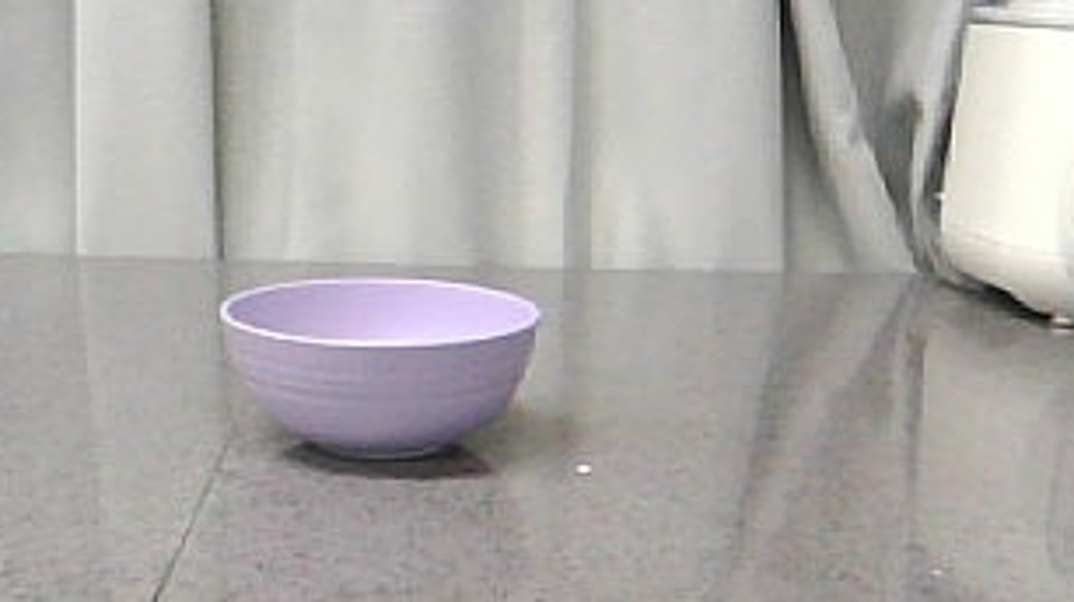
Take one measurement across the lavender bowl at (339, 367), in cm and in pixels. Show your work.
True size ≈ 11.8 cm
Endpoints: (236, 367), (526, 367)
Size in the image = 526 − 236 = 290 px
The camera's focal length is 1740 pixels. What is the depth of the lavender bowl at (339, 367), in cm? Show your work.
Depth = focal length × true size / size in the image = 1740 × 11.8 / 290 = 70.8 cm
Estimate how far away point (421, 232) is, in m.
1.179
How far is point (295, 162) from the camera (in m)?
1.171
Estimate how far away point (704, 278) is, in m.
1.150
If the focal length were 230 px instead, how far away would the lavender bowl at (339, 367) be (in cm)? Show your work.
Depth = focal length × true size / size in the image = 230 × 11.8 / 290 = 9.4 cm
